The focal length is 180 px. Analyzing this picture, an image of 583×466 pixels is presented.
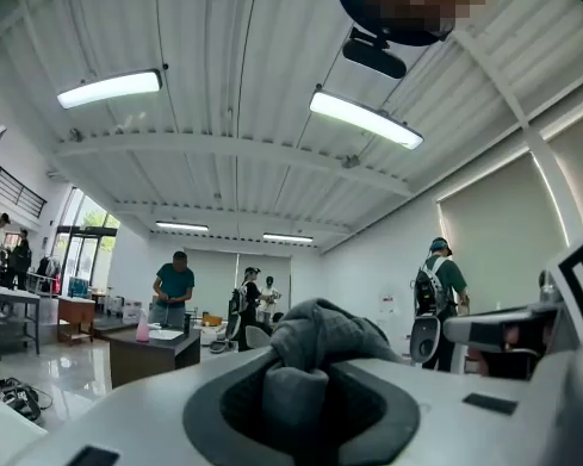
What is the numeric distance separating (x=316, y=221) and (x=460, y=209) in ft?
9.84

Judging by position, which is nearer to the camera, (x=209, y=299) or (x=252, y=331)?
(x=252, y=331)

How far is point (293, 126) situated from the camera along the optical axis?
6.564 ft

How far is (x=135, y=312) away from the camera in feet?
12.95

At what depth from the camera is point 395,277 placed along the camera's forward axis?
9.896 feet

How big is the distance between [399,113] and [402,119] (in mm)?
94

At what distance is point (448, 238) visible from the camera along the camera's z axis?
2.23 meters

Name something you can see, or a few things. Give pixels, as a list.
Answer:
- grey cloth (316, 334)

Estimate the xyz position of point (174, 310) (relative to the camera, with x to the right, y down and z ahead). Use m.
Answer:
(-1.627, 1.027, 2.099)

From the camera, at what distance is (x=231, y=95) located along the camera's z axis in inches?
63.37

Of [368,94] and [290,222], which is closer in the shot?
[368,94]

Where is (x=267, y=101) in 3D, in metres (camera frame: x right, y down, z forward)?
(-0.250, -1.375, 1.702)

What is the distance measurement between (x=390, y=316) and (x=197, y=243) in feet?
18.50

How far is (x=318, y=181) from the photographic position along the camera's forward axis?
2.96m

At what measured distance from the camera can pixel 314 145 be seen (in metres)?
2.26

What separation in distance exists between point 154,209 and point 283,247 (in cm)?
388.3

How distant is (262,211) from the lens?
13.168 ft

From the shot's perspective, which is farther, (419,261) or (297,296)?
(297,296)
